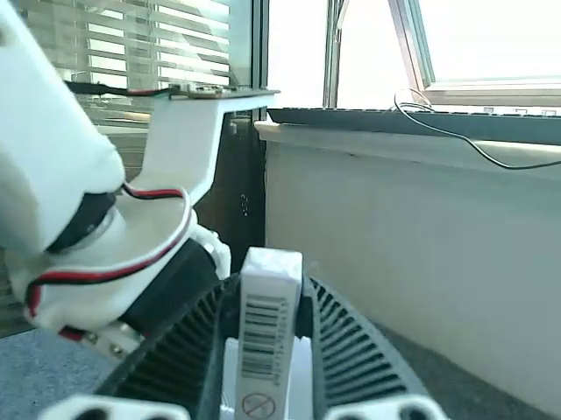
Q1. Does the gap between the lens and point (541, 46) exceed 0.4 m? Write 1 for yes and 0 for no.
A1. 1

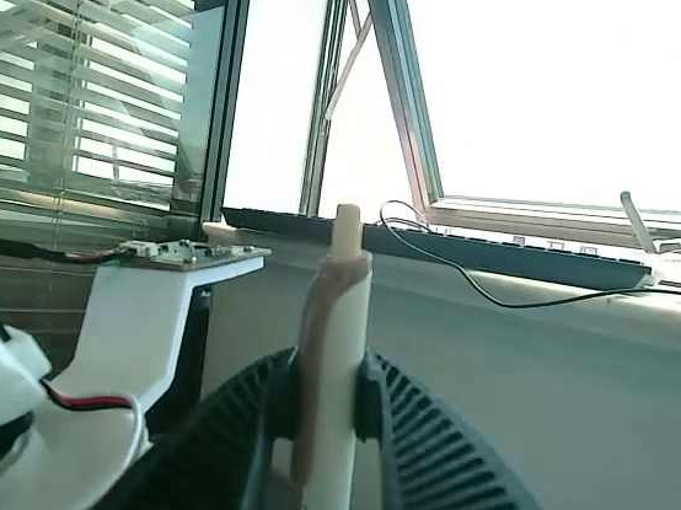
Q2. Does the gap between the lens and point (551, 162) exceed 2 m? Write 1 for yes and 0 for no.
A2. 0

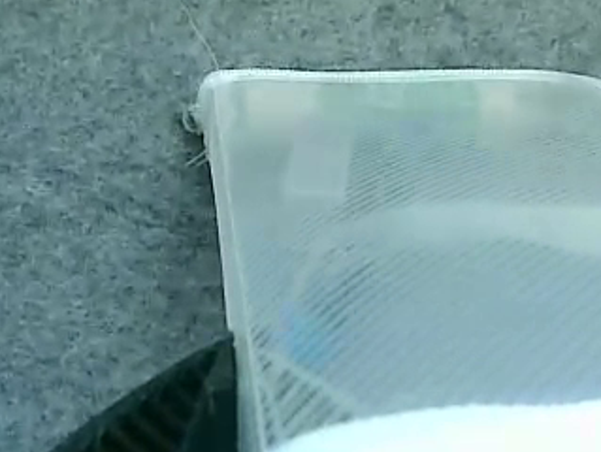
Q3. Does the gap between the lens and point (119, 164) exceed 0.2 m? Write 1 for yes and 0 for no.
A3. 1

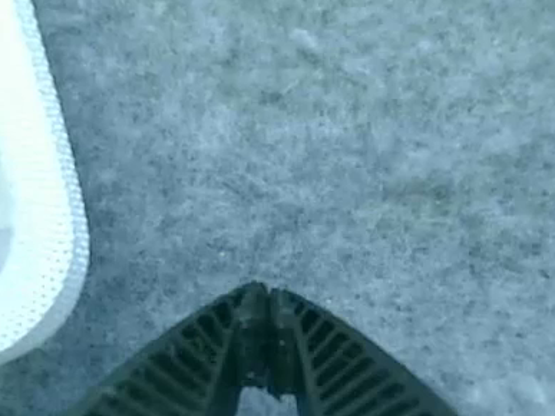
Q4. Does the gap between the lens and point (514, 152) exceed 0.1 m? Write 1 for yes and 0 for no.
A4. 1

